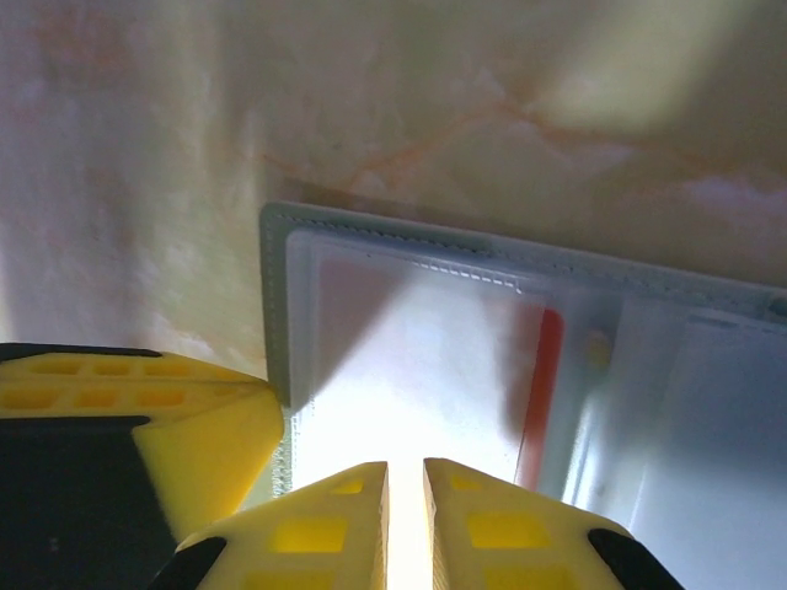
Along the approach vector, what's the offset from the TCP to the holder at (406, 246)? 2.4 cm
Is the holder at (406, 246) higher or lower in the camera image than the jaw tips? Higher
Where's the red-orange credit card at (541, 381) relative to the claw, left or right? Right
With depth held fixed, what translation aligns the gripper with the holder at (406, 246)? Right 0.0 cm, up 4.0 cm
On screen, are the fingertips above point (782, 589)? Yes
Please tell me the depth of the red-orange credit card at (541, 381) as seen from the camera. 8.8 cm
